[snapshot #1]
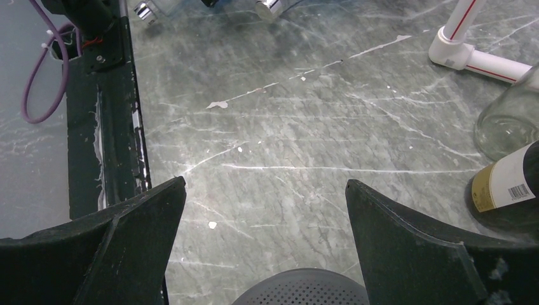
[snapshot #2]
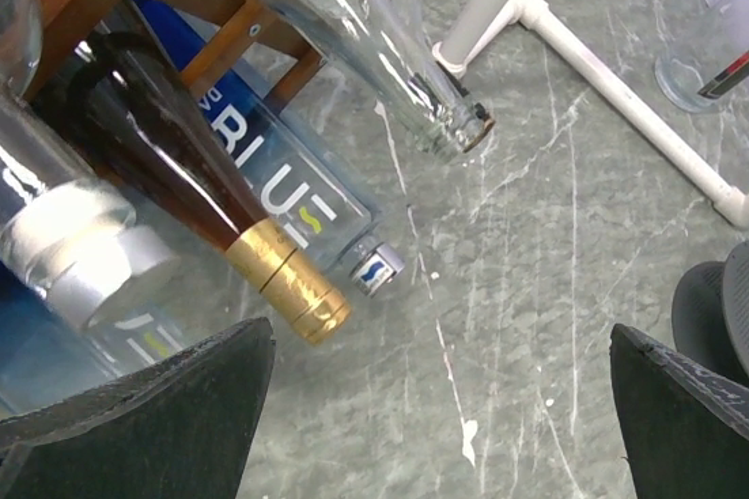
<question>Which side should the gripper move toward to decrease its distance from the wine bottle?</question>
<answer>Left.</answer>
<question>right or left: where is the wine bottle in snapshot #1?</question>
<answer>Right.</answer>
